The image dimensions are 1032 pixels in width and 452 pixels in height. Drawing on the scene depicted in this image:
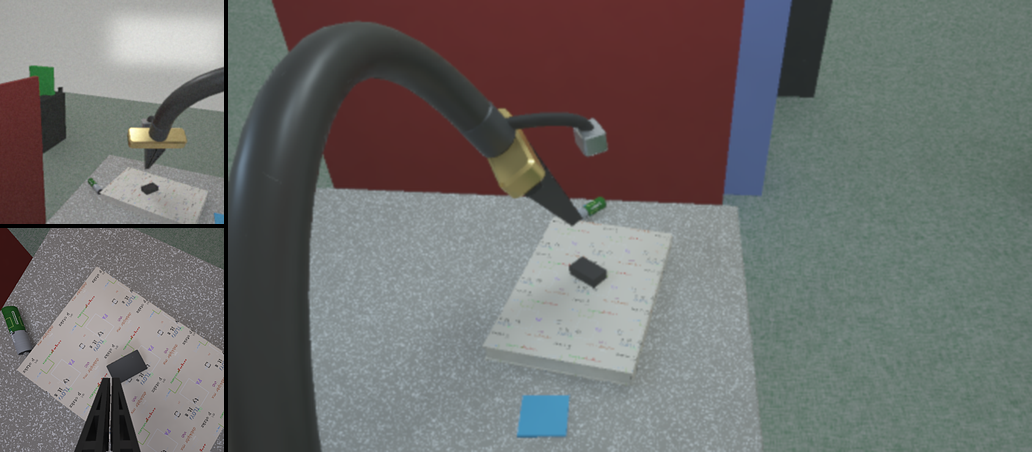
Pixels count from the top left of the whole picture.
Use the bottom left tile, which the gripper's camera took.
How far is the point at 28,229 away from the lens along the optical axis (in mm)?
1265

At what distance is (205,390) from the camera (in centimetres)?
16.0

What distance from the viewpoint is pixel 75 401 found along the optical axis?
16.4cm

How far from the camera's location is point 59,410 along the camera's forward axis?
18.4 centimetres

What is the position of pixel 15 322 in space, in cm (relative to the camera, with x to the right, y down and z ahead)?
(-12.5, -2.3, 18.2)

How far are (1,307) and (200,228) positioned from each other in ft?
5.552

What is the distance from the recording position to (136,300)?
174 millimetres

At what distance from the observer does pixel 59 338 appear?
17.3cm

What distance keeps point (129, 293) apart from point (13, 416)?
0.224 m

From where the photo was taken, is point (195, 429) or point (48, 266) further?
point (48, 266)

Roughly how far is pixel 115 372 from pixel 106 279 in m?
0.121

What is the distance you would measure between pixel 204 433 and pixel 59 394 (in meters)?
0.180

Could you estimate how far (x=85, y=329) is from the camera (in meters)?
0.173

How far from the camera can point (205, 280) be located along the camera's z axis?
0.196 m

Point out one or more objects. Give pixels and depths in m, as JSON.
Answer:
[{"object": "block", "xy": [127, 366], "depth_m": 0.153}, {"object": "battery", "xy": [17, 330], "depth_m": 0.180}, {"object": "book", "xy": [156, 397], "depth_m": 0.161}]

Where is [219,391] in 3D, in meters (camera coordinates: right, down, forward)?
(0.131, 0.063, 0.159)

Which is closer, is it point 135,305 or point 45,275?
point 135,305
